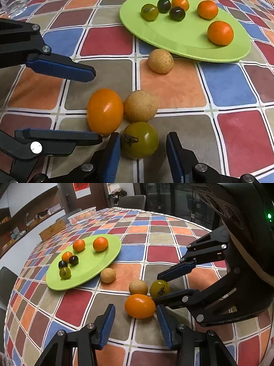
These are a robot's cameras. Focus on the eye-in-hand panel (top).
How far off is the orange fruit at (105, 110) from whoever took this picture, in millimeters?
118 millimeters
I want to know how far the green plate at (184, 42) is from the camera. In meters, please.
0.22 meters
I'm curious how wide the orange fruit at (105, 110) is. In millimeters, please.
29 millimeters
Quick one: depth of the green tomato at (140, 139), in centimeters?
11 centimeters
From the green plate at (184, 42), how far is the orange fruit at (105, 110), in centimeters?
15 centimeters
